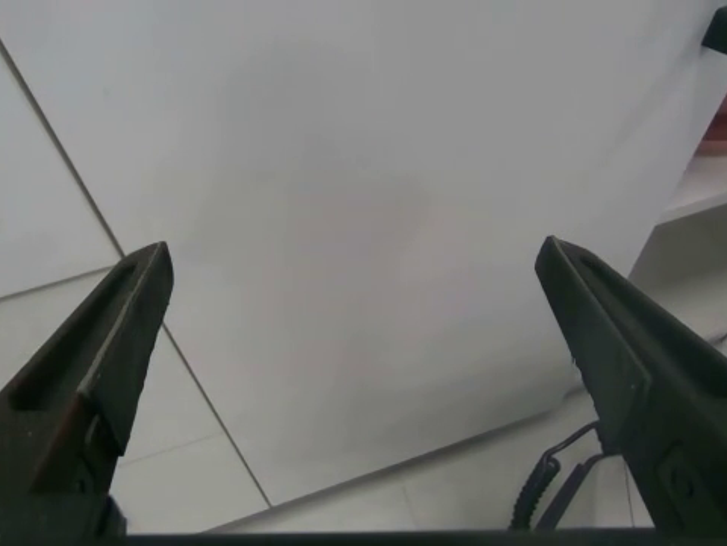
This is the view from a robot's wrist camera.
closer to camera (point [620, 486] vs point [252, 87]) = point [252, 87]
point-to-point distance point [327, 128]–point [91, 443] (mm) = 189
deeper object, point [91, 443] vs point [680, 46] = point [680, 46]
more distant: point [327, 128] or point [574, 278] = point [327, 128]
point [252, 87] distance from point [680, 46] (mm) = 242
sensor-to-point [344, 489] distance (mm) = 699
